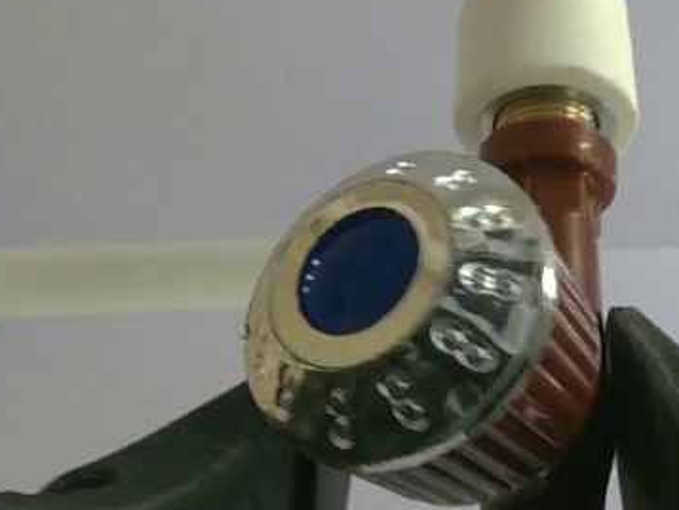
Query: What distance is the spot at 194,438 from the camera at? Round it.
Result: 9 cm
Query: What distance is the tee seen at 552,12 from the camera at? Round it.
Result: 16 cm
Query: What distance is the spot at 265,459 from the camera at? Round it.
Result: 9 cm
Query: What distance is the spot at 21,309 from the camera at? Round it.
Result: 32 cm
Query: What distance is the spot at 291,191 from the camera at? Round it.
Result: 67 cm
